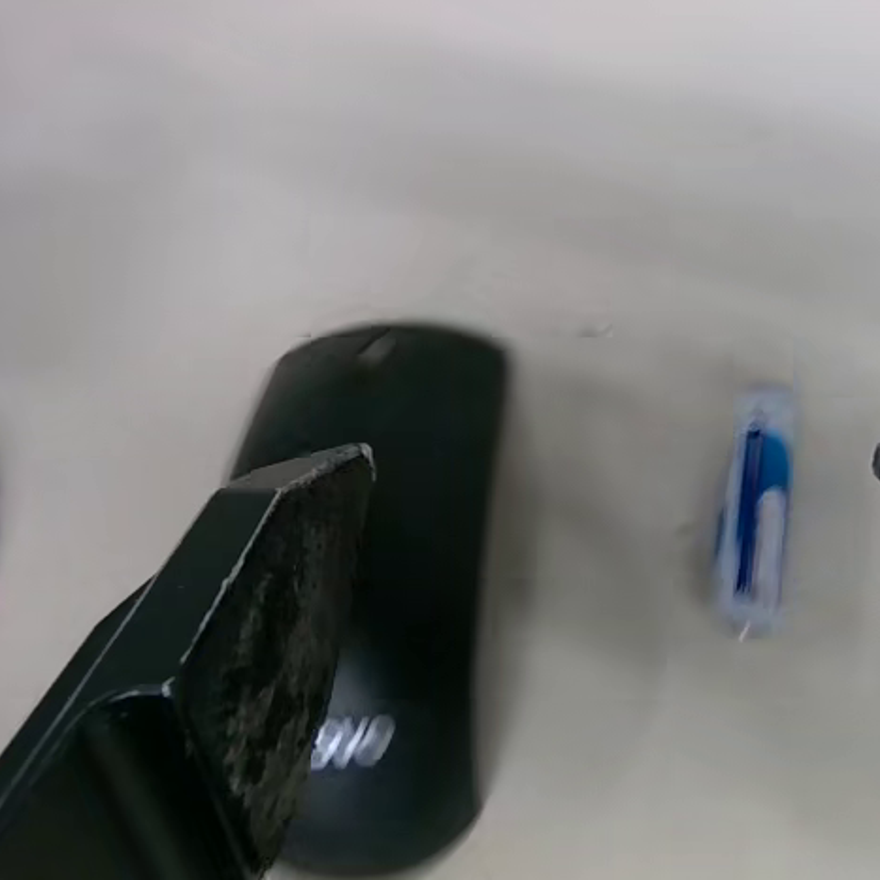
the blue-and-silver battery seen at (750, 539) camera distance ... 5.7 in
the blue-and-silver battery seen at (750, 539) aperture needed ... 0.5 in
